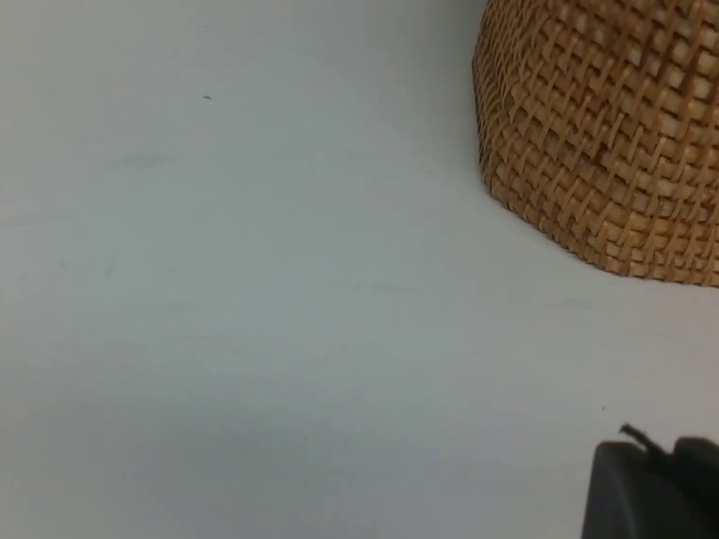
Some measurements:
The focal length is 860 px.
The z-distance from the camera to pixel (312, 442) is 233 mm.
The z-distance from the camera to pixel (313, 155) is 327 mm.
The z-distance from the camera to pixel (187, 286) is 266 mm.
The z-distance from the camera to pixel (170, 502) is 212 mm.
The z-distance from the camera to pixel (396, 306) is 276 mm.
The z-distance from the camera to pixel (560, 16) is 280 mm.
